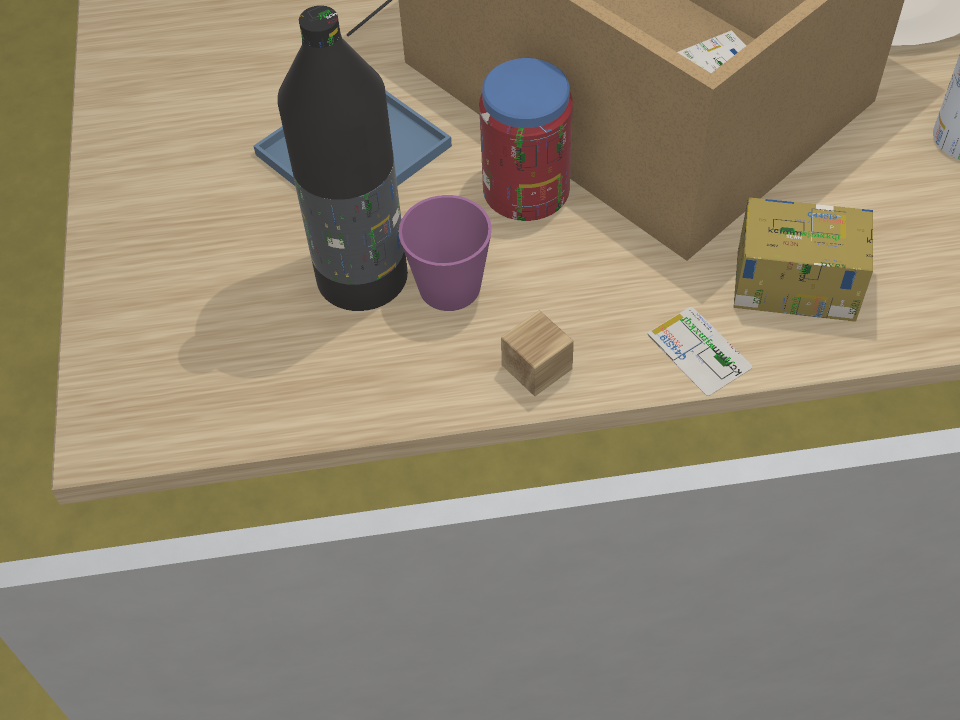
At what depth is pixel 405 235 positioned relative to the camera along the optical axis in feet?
3.87

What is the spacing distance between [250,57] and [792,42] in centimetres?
60.8

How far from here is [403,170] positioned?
4.278ft

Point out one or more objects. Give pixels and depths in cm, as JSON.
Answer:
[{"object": "box", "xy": [804, 259], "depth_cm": 114.3}, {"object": "cup", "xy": [446, 242], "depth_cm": 122.8}]

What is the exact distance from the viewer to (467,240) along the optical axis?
121.9 cm

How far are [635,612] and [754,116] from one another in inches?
17.64

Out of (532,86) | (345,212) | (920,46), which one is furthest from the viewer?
(920,46)

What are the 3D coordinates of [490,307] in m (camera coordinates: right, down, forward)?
(0.010, -0.049, 1.218)

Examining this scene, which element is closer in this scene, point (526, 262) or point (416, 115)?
point (526, 262)

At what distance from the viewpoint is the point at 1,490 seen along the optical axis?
7.129 feet

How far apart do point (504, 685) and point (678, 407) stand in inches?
11.93

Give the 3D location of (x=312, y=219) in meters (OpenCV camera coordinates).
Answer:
(-0.146, -0.122, 1.131)

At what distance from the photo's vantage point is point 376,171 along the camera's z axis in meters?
1.09

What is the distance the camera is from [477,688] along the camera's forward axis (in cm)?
119.5

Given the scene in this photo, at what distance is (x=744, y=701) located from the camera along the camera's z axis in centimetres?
132.8

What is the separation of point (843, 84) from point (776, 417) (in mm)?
1020

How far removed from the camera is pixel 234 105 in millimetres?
1385

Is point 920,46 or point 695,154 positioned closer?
point 695,154
